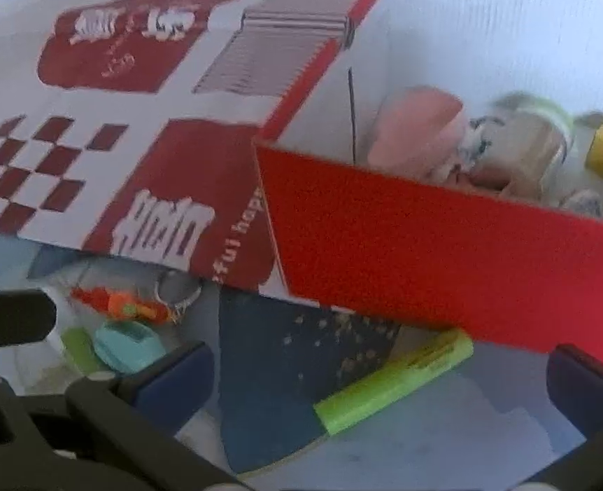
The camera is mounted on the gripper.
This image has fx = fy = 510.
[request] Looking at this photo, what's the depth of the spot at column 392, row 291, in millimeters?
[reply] 244 millimeters
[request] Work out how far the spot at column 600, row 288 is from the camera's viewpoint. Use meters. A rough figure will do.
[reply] 0.19 meters
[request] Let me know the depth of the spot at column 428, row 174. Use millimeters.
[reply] 316 millimeters
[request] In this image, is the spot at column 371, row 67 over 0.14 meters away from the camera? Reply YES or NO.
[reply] YES
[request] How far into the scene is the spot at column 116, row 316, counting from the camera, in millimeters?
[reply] 259 millimeters
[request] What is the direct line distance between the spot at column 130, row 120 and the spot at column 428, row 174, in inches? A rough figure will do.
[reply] 10 inches
